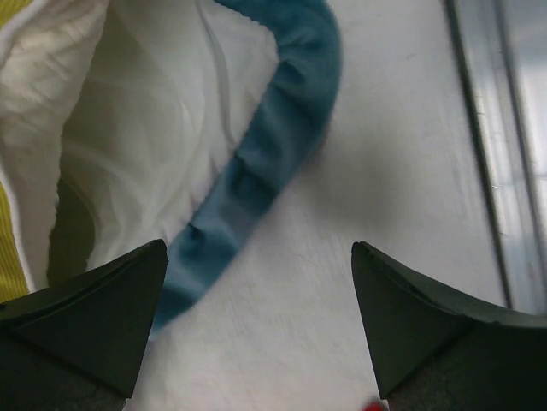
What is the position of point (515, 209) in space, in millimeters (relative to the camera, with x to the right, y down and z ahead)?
(124, 0, 169)

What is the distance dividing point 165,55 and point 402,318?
19.0 cm

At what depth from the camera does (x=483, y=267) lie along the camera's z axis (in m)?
0.181

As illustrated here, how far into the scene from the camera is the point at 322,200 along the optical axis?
200 millimetres

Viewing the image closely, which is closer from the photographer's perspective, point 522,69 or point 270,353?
point 522,69

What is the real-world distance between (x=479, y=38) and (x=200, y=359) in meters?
0.270

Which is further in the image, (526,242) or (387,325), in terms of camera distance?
(526,242)

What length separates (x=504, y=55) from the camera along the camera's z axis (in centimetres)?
15.5

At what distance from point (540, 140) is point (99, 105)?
255mm

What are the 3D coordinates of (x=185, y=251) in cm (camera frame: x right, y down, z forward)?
(-5.8, 2.8, 22.8)

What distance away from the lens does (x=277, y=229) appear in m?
0.213

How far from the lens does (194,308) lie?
0.250 m

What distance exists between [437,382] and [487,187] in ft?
0.433

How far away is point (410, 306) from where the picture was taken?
8.7 centimetres

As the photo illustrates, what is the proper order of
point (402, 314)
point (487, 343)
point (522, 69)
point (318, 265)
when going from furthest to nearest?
point (318, 265), point (522, 69), point (402, 314), point (487, 343)

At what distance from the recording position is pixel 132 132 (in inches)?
8.56

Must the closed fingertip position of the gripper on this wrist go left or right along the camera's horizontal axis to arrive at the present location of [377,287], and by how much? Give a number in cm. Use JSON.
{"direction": "right", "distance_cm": 4.1}

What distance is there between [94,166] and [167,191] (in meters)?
0.056

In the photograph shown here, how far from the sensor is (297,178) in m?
0.201

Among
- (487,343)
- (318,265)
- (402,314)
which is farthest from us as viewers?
(318,265)

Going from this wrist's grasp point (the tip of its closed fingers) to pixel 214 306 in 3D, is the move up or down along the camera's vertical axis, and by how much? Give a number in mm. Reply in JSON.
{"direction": "down", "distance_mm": 54}

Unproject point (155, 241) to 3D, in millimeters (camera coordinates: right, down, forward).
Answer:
(-49, 14, 140)

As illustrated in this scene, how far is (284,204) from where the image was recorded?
208mm

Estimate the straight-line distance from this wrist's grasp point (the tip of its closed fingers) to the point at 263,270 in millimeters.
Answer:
78

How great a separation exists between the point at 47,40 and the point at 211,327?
0.199 meters

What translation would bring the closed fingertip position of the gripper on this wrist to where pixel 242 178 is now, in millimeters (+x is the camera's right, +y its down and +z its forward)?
(-13, -36, 59)
